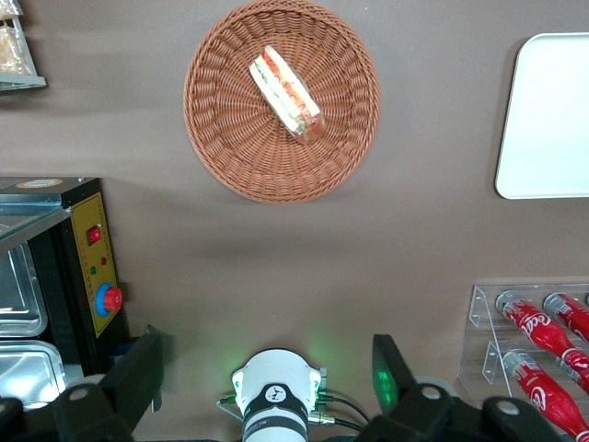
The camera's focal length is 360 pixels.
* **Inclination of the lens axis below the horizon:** 70 deg
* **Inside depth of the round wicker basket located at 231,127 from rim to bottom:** 47 mm
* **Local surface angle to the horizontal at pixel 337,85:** 3 deg
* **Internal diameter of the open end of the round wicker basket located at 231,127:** 274 mm
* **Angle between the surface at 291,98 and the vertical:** 46 deg
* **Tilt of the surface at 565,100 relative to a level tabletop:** 0 deg
